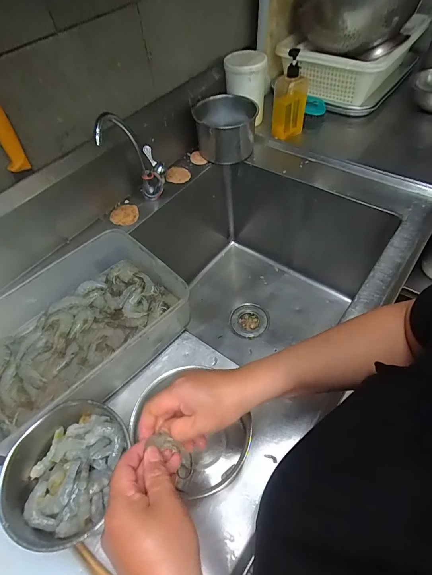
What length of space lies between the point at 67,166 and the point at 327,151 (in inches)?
29.54

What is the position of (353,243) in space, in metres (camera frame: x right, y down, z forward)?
(0.385, -0.123, 0.889)

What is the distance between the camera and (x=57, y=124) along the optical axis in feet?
2.174

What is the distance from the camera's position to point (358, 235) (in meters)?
0.856

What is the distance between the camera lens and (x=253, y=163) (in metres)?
0.904

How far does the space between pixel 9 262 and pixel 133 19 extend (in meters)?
0.600

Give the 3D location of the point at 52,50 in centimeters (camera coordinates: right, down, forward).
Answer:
(-31.5, -45.9, 61.1)

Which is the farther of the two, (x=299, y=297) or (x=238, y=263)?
(x=238, y=263)

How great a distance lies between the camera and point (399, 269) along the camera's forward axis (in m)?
0.631

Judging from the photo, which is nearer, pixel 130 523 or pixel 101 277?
pixel 130 523

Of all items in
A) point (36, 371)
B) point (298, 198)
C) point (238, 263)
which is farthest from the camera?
point (238, 263)

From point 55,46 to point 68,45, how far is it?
0.027 m

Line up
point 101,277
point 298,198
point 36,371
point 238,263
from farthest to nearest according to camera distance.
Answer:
point 238,263, point 298,198, point 101,277, point 36,371

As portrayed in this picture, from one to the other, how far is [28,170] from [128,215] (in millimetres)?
229

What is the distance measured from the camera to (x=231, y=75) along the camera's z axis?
87.5cm

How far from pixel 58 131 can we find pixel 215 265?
24.18 inches

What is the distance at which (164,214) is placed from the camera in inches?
44.67

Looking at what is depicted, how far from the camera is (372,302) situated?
23.44 inches

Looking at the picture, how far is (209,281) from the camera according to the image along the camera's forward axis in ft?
3.560

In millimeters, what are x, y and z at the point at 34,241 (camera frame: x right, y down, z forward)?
(-404, -102, 705)

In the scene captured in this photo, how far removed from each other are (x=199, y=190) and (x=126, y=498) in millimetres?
903

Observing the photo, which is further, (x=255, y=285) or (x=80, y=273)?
(x=255, y=285)

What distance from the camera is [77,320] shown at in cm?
59.9
